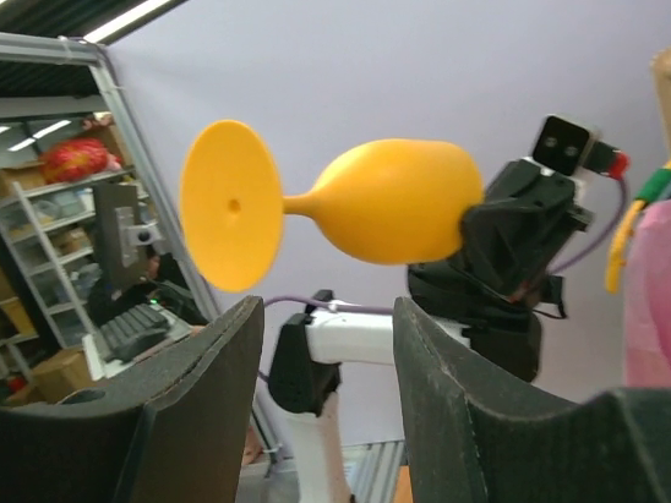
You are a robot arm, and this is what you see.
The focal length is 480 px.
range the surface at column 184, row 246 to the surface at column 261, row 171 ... 0.82 meters.
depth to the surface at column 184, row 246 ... 0.96 meters.
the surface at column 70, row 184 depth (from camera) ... 3.99 meters.
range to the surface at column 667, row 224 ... 0.47 meters.
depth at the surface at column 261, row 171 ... 0.19 meters.
